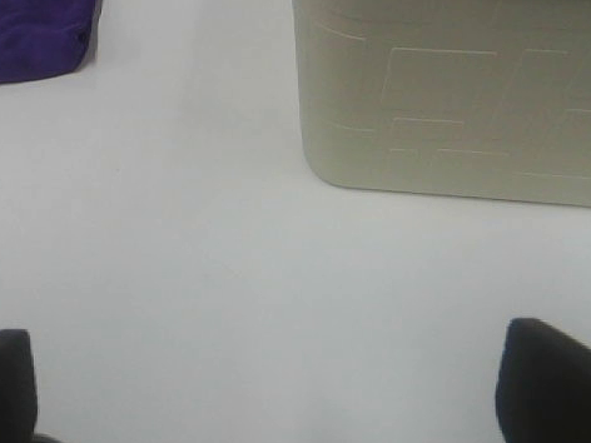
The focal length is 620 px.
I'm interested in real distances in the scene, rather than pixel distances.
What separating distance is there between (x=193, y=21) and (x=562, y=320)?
346 mm

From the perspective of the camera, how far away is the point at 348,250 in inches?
15.41

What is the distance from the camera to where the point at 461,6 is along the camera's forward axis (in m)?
0.267

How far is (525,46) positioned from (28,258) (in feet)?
0.994

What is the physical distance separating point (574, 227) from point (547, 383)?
1.073ft

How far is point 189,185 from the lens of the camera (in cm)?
41.5

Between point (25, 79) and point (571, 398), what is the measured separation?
45.6 cm

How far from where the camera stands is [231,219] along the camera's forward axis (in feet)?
1.318

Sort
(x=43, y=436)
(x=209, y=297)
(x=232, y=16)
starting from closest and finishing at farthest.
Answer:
(x=43, y=436) < (x=209, y=297) < (x=232, y=16)

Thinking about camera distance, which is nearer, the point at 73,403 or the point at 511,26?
the point at 511,26

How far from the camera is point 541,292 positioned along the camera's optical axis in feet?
1.245

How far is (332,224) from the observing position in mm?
401

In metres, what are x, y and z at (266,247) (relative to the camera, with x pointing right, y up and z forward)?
(-0.018, -0.016, 0.391)

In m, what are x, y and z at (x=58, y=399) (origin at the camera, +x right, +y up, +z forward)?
(-0.129, -0.097, 0.338)

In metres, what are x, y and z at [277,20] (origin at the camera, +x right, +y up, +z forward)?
(-0.015, 0.162, 0.504)

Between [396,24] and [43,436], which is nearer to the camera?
[396,24]

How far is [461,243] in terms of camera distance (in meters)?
0.396

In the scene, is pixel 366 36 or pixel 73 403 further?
pixel 73 403

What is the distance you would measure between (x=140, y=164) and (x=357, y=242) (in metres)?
0.157

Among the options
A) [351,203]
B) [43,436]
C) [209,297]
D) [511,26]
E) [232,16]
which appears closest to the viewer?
[511,26]

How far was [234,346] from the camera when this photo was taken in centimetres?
35.7

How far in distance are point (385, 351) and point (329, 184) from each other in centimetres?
11.8

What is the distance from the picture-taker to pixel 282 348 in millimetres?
357
